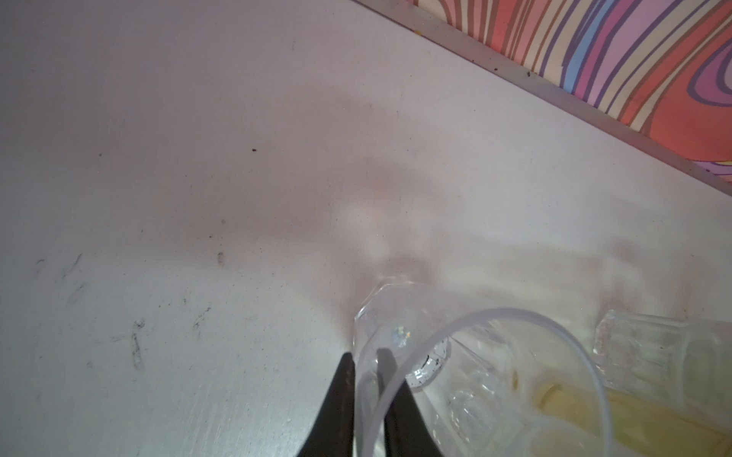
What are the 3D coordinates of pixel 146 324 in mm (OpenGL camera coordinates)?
(-106, -45, -123)

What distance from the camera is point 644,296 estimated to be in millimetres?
265

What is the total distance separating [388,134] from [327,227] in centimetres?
7.2

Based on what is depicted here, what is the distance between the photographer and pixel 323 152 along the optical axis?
15.6cm

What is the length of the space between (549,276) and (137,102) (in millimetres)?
301

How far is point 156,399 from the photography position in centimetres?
12.3

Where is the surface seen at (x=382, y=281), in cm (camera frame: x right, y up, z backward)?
(1.0, -3.4, -16.6)

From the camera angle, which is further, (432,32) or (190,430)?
(432,32)

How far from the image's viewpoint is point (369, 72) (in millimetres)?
169

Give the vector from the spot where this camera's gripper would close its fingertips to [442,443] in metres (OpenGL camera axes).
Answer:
(0.044, -0.069, -0.054)

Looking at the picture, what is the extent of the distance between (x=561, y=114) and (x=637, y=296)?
0.631ft

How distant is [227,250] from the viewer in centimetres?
13.7

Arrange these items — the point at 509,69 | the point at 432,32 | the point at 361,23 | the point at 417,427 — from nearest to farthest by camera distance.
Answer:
the point at 417,427 → the point at 361,23 → the point at 432,32 → the point at 509,69

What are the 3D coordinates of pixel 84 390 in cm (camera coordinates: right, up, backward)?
(-12.7, -7.0, -11.4)

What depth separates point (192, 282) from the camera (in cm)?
13.0

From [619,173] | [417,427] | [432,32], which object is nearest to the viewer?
[417,427]

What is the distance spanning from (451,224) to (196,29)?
0.614 feet

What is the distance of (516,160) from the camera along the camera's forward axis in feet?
0.695

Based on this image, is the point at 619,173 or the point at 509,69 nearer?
the point at 509,69

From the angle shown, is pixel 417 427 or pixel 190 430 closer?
pixel 417 427

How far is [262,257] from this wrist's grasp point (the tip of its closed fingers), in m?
0.082

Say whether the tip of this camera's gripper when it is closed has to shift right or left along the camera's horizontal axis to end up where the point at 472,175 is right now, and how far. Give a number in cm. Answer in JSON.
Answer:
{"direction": "right", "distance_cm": 8.0}

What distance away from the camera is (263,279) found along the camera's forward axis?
0.142m

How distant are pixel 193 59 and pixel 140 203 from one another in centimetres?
7.5

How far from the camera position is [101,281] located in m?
0.118

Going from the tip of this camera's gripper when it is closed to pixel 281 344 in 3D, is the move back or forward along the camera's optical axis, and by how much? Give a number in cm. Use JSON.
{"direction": "forward", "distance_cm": 4.8}

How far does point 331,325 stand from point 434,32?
0.219 m
